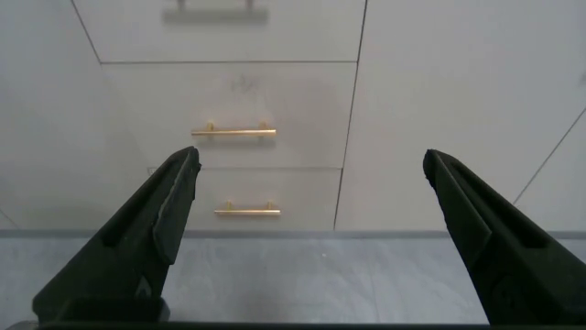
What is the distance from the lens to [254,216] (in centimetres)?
77.1

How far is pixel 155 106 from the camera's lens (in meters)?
0.527

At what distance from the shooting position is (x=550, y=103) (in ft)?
1.707

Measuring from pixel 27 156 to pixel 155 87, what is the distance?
357 millimetres

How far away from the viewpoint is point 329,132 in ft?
1.859

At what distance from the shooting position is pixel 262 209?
0.735 m

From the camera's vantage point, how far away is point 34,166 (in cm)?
64.0

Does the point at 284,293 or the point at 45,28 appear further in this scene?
the point at 284,293

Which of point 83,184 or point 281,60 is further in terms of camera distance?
point 83,184

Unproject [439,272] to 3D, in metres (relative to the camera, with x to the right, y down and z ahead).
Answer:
(0.369, 0.269, 0.739)

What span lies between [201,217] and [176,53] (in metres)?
0.437

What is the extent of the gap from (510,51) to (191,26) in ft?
1.585

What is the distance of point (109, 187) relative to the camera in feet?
2.251

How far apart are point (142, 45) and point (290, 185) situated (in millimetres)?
387

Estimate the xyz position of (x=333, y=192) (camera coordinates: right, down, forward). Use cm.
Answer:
(9.7, 6.4, 68.4)

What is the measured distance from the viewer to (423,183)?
2.198 ft

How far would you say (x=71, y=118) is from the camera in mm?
549

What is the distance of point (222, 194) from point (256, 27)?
38.9cm

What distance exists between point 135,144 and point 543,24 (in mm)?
710

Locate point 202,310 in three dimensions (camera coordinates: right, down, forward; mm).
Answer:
(-201, 333, 680)
